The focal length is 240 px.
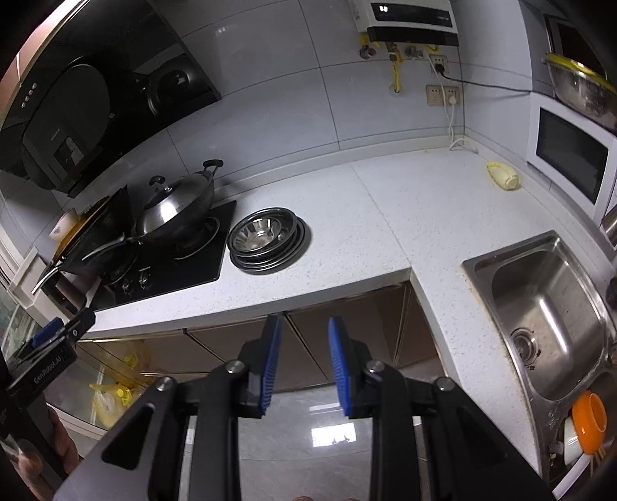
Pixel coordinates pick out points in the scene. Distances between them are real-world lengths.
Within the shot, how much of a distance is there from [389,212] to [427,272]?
226 millimetres

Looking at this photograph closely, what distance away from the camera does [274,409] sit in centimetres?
104.8

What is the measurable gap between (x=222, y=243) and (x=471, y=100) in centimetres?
112.3

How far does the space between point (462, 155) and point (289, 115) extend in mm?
713

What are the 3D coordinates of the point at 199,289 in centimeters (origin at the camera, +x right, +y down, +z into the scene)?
(-27.9, 7.8, 57.7)

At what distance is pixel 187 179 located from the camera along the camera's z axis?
629 millimetres

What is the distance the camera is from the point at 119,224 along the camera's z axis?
2.108 feet

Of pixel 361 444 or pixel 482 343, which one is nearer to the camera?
pixel 482 343

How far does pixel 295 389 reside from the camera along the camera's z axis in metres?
1.07

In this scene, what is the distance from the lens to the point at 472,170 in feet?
2.16

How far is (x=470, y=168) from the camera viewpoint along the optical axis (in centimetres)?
67.1

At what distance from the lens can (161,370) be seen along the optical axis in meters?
0.80

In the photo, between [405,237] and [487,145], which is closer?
[405,237]

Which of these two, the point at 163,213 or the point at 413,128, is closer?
the point at 163,213

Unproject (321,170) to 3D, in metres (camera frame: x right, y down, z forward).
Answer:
(0.063, -0.353, 0.883)

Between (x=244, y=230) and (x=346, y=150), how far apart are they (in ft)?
1.73

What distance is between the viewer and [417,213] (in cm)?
56.9

